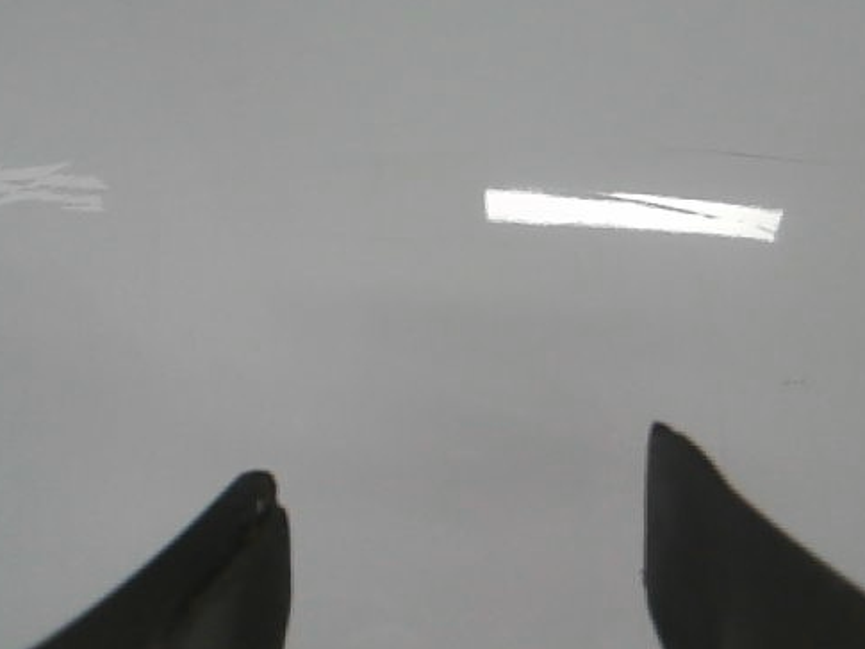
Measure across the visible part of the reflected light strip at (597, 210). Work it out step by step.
Actual span ≈ 12.9 cm
Opposite edges: (485, 202), (778, 223)
Apparent span = √((778 - 485)² + (223 - 202)²) = 294 px
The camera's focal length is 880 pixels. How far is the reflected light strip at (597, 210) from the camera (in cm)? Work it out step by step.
Distance from the camera = focal length × actual span / apparent span = 880 × 12.9 / 294 = 38.6 cm
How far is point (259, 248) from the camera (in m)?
0.414
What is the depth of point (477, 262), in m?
0.400
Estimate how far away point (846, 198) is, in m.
0.381
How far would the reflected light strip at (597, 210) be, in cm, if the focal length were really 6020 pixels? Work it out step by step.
Distance from the camera = focal length × actual span / apparent span = 6020 × 12.9 / 294 = 264.1 cm
